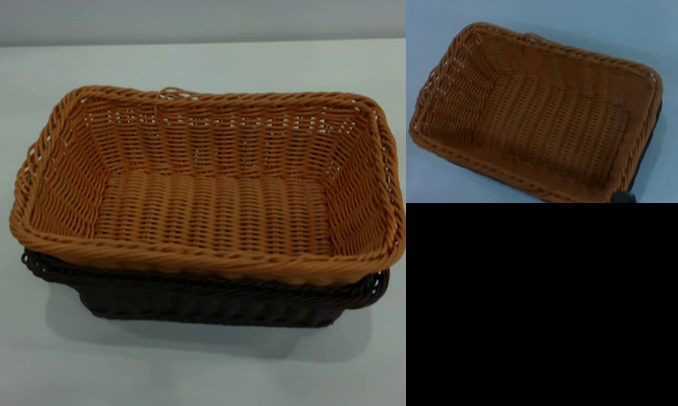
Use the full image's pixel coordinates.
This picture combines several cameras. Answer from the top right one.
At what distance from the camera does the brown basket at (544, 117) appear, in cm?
approximately 59.5 cm
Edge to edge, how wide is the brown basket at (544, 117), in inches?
approximately 7.9 in
